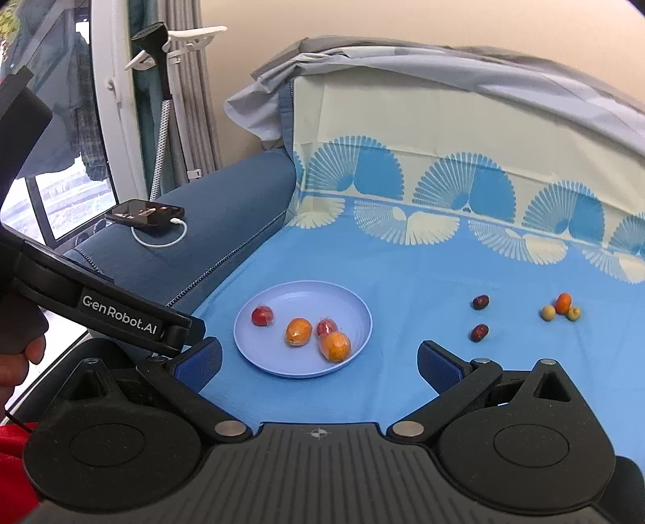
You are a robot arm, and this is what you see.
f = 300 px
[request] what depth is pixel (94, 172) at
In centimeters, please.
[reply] The camera is 171.5 centimeters from pixel (94, 172).
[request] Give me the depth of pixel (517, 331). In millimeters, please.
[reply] I'd say 396 millimeters.
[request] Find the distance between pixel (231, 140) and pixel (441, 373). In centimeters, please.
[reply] Estimated: 122.8 centimeters.
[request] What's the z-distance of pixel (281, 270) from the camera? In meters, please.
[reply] Roughly 0.588 meters.
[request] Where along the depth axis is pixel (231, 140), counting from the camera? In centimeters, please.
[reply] Looks like 111.3 centimeters.
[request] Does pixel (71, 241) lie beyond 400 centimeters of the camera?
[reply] no
